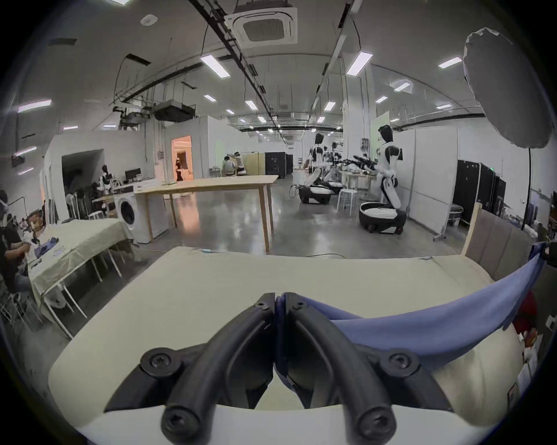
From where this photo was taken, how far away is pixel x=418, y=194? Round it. 2.2 m
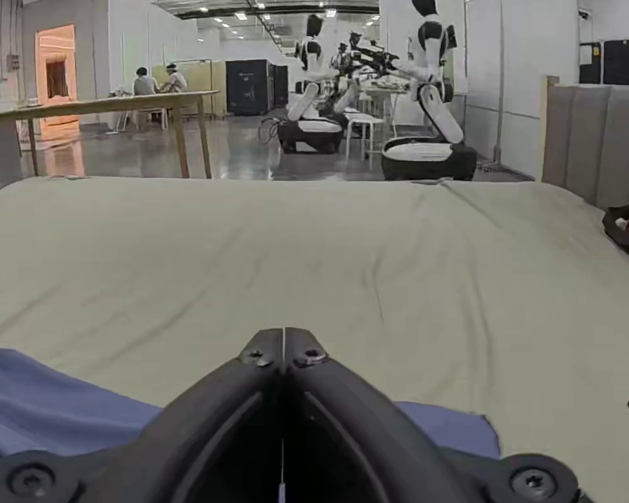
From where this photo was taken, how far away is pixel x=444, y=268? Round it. 0.6 m
